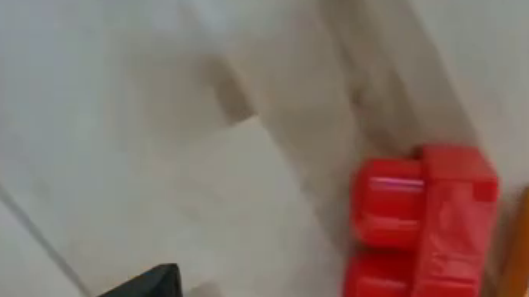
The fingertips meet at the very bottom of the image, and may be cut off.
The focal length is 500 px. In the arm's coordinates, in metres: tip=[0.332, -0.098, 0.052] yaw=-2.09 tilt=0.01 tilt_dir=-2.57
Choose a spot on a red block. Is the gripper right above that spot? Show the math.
Red block: pixel (425, 199)
Spot straight below the gripper: (356, 219)
Offset right in the image ≈ 0.019 m
Offset up in the image ≈ 0.007 m
Image right, in the arm's axes = (cos(yaw), sin(yaw)) = (cos(-2.09), sin(-2.09)) = (-0.496, -0.868)
Image up, in the arm's axes = (-sin(yaw), cos(yaw)) = (0.868, -0.496)
Move = offset right · image right + offset up · image up = 0.019 · (-0.496, -0.868) + 0.007 · (0.868, -0.496) = (-0.003, -0.020) m
Goal = tip + move = (0.332, -0.098) + (-0.003, -0.020) = (0.329, -0.118) m
Distance to move = √((-0.003)² + (-0.020)²) = 0.02022 m
Lined up (within 0.02 m)? 0.02022 ≥ 0.02, so no
